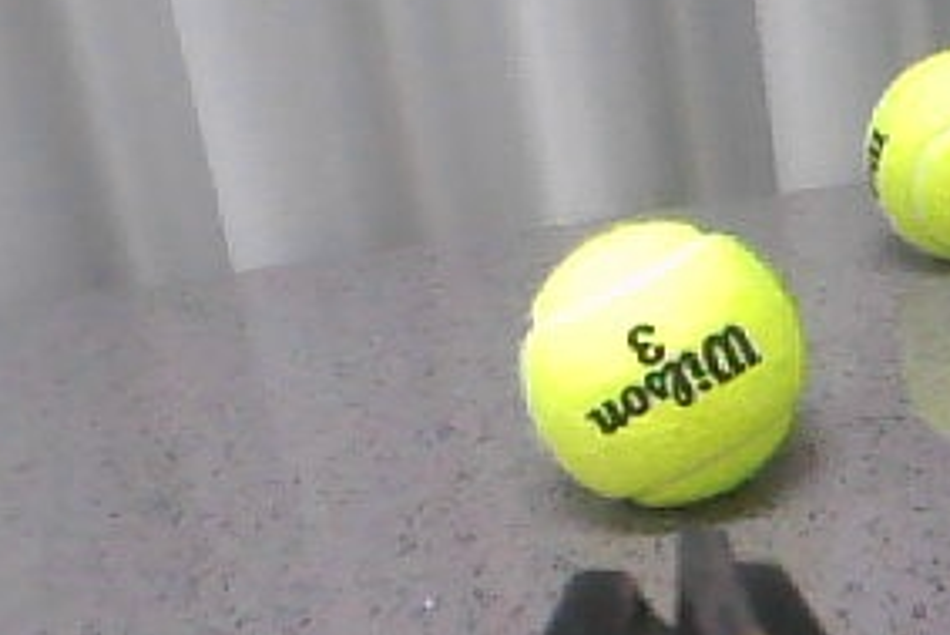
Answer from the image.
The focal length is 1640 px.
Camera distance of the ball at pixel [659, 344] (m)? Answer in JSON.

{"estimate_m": 0.368}

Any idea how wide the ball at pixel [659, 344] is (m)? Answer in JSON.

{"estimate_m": 0.065}

